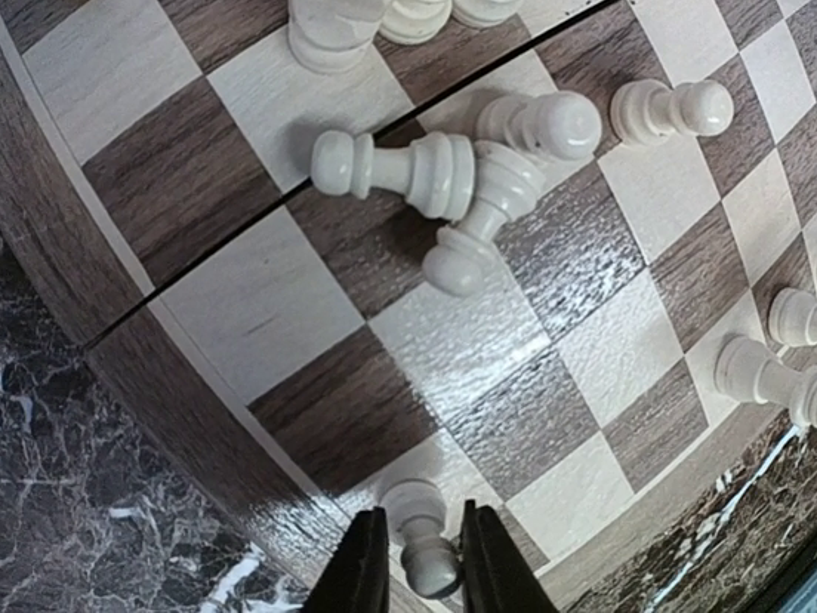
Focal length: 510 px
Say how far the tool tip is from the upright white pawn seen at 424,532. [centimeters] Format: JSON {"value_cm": 0.3}
